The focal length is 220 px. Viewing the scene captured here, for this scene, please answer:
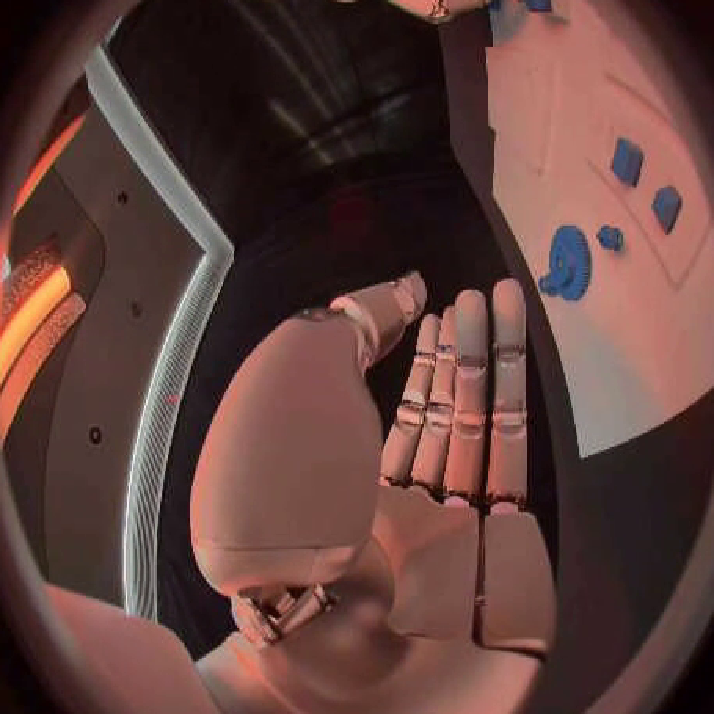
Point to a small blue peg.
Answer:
(612, 237)

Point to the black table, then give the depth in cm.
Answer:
(349, 251), 87.4 cm

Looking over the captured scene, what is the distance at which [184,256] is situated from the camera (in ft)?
3.91

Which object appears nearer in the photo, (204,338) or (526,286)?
(526,286)

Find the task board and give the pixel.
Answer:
(645, 378)

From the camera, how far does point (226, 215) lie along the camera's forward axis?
1390mm

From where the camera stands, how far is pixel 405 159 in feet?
3.17

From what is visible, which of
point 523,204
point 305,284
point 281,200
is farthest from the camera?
point 281,200

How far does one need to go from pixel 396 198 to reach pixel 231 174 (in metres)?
1.19

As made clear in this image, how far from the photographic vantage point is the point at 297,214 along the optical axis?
1.23 m

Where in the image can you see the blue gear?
(568,265)

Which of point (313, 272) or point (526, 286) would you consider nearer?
point (526, 286)

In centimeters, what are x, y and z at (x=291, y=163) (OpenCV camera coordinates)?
(-41.8, -96.0, 108.6)

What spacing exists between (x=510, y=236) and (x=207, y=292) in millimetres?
1679

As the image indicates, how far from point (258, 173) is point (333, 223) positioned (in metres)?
0.71

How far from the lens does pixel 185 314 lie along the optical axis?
1156mm

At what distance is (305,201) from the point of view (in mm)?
1264

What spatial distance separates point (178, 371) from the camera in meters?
1.07

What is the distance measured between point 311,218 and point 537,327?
1.20 meters

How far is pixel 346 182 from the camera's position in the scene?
1.13m

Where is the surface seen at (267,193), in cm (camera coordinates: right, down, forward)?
(-62.6, -90.4, 124.3)
